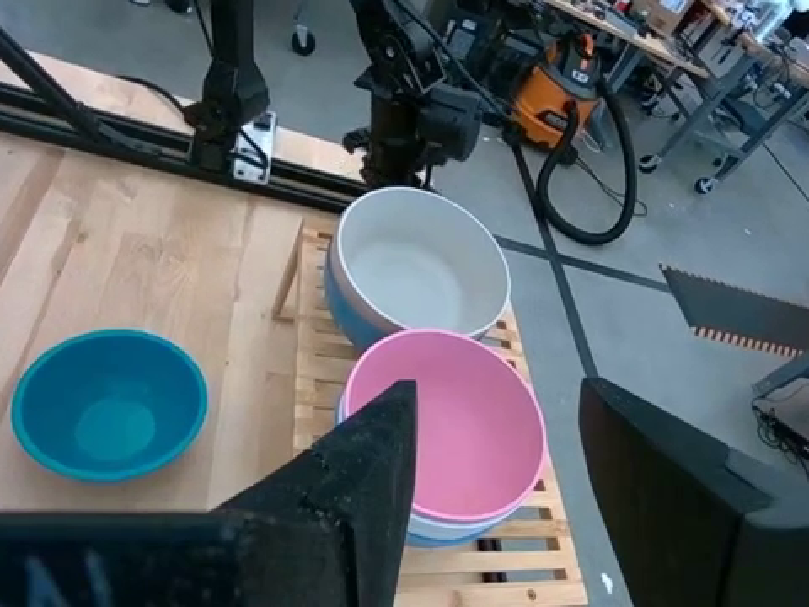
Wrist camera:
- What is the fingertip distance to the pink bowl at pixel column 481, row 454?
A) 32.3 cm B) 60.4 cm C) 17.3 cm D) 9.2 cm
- A) 32.3 cm
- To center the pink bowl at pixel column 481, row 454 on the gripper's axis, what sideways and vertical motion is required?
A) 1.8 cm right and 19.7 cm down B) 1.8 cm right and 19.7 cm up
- A) 1.8 cm right and 19.7 cm down
